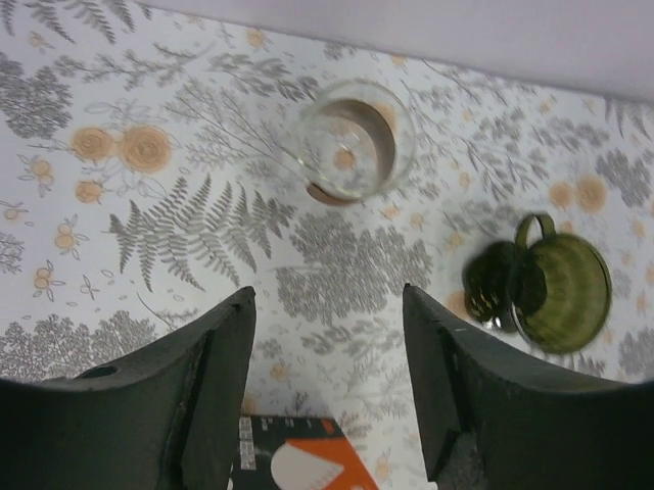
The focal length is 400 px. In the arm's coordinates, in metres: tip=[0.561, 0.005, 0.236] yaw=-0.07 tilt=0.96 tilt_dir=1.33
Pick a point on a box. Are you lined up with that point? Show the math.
Box: pixel (297, 453)
Spot straight below the gripper: (274, 284)
Gap right in the image: about 0.012 m
Gap up in the image: about -0.124 m
Image right, in the arm's axes = (cos(yaw), sin(yaw)) = (cos(-0.07), sin(-0.07)) = (0.998, -0.070)
Image up, in the arm's axes = (-sin(yaw), cos(yaw)) = (0.070, 0.998)
Move = gap right * image right + gap up * image up = 0.012 * (0.998, -0.070) + (-0.124) * (0.070, 0.998) = (0.003, -0.125) m
Target = tip + move = (0.561, 0.005) + (0.003, -0.125) = (0.564, -0.120) m
Distance to move = sqrt(0.003^2 + (-0.125)^2) = 0.125 m
Lined up (within 0.02 m)? 0.125 >= 0.02, so no
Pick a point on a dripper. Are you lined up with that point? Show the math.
Dripper: pixel (547, 287)
Spot straight below the gripper: (274, 284)
Gap right in the image: about 0.265 m
Gap up in the image: about -0.004 m
Image right, in the arm's axes = (cos(yaw), sin(yaw)) = (cos(-0.07), sin(-0.07)) = (0.998, -0.070)
Image up, in the arm's axes = (-sin(yaw), cos(yaw)) = (0.070, 0.998)
Move = gap right * image right + gap up * image up = 0.265 * (0.998, -0.070) + (-0.004) * (0.070, 0.998) = (0.264, -0.023) m
Target = tip + move = (0.561, 0.005) + (0.264, -0.023) = (0.825, -0.018) m
Distance to move = sqrt(0.264^2 + (-0.023)^2) = 0.265 m
Lined up (within 0.02 m)? 0.265 >= 0.02, so no
